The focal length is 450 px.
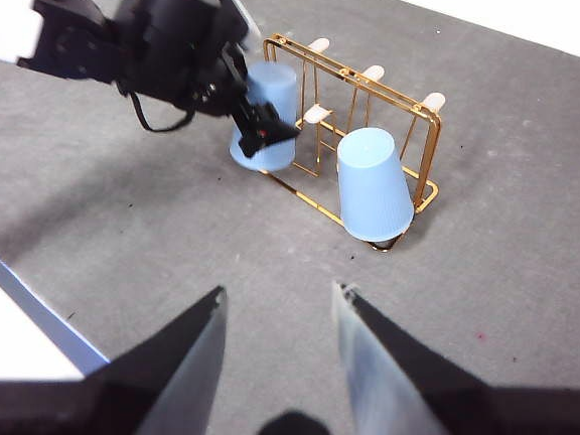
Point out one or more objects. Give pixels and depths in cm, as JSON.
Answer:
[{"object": "rack", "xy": [431, 140], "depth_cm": 45.4}]

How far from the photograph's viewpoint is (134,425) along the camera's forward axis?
6.6 cm

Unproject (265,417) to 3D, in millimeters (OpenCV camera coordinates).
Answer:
(-24, 194, 446)

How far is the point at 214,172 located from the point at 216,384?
52.6 centimetres

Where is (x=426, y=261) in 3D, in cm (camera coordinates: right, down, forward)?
(15.9, 5.1, 53.1)

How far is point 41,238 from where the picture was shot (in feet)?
1.882

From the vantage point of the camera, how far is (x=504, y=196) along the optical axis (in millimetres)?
576

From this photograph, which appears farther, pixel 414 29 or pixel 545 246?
pixel 414 29

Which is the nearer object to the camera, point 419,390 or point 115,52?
point 419,390

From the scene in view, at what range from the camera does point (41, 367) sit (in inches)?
18.94

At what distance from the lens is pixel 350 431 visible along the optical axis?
43.6cm

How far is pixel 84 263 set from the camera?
0.549m

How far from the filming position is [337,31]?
78.9 cm

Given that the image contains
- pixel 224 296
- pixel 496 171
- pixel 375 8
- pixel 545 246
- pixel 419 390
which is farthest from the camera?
pixel 375 8

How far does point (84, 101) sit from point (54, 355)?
16.21 inches

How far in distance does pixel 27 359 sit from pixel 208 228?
239 mm

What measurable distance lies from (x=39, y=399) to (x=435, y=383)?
6.2 centimetres

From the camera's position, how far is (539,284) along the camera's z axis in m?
0.508
